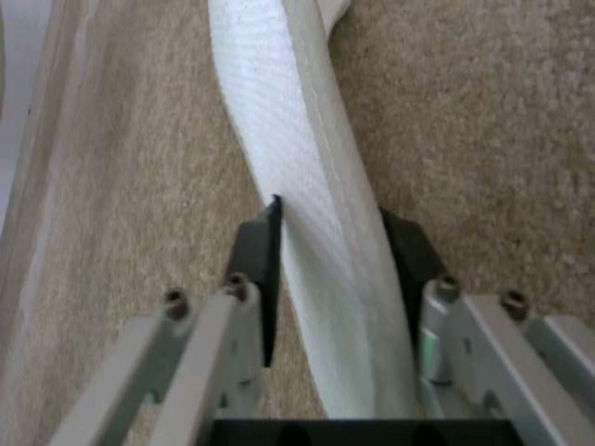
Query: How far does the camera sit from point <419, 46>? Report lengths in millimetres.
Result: It's about 140 millimetres away.
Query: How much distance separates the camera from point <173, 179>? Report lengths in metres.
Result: That's 0.26 metres.
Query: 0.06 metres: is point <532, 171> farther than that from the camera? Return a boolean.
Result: true
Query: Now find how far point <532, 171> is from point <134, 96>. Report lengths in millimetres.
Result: My estimate is 361 millimetres.
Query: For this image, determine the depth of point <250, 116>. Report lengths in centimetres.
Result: 16 centimetres, roughly.
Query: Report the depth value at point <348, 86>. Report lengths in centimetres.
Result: I'd say 16 centimetres.
